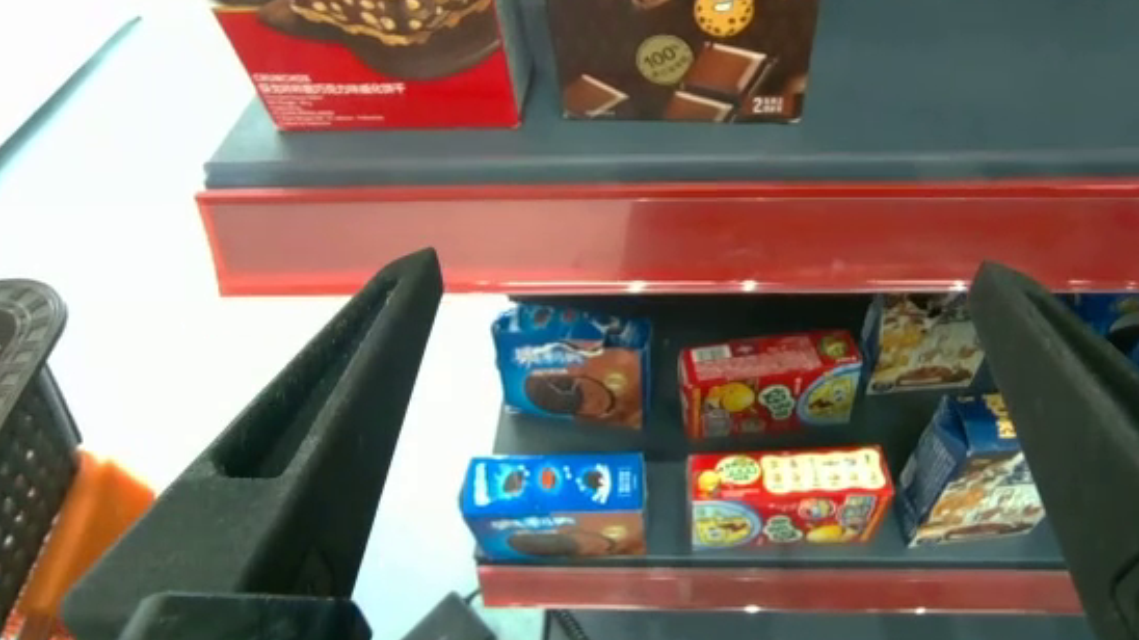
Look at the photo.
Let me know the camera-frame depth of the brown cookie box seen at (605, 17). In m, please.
0.220

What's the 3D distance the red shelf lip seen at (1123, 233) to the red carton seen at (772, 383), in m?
0.345

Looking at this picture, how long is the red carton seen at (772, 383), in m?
0.150

